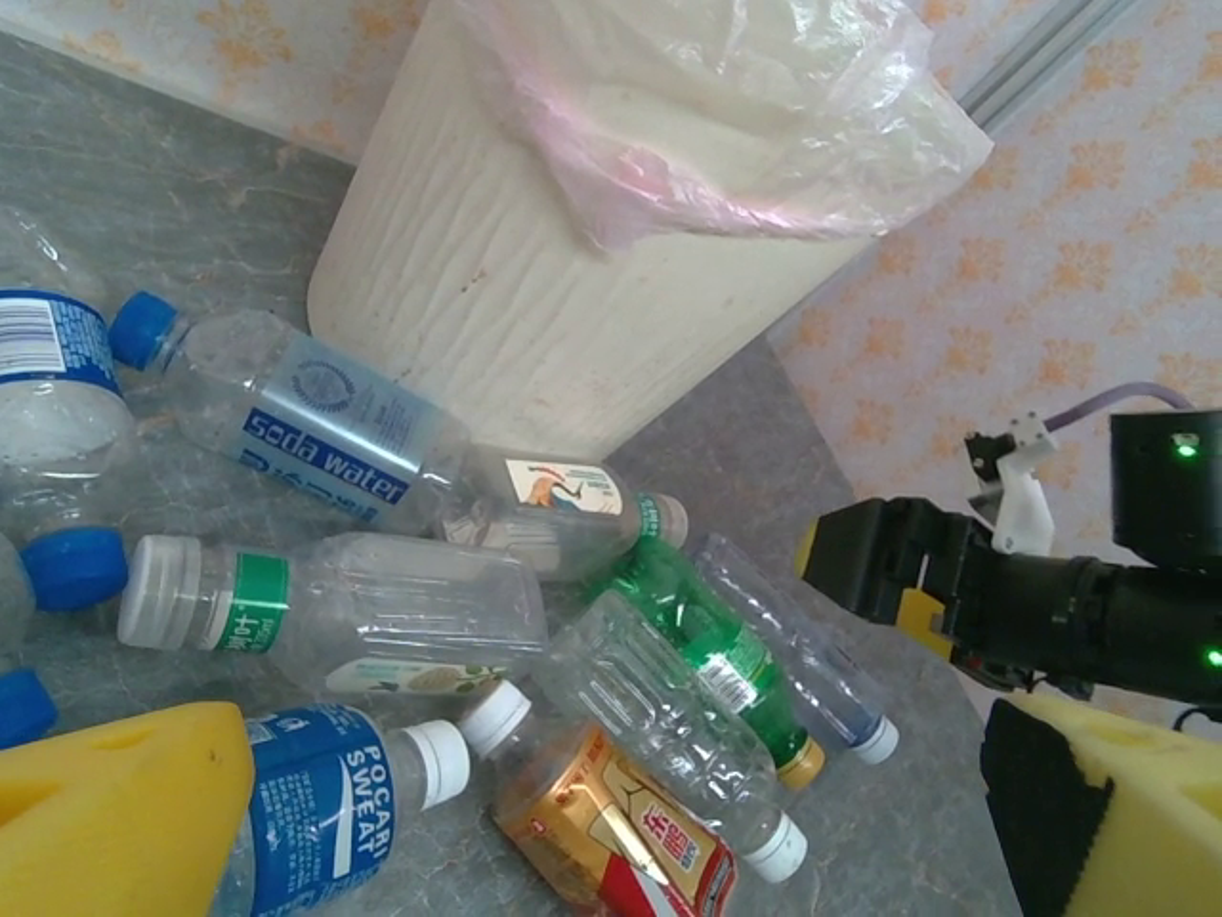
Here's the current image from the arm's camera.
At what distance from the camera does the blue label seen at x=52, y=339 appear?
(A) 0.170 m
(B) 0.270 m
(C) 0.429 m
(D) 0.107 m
B
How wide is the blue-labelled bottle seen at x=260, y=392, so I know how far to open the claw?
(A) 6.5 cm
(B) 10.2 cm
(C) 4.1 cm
A
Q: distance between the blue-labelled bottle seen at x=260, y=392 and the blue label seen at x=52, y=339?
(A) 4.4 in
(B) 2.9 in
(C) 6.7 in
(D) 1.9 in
B
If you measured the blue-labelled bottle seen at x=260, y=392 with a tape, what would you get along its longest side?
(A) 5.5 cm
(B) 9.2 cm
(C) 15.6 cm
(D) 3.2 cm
C
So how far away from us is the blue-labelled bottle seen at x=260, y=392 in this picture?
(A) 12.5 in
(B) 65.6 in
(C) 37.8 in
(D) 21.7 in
A
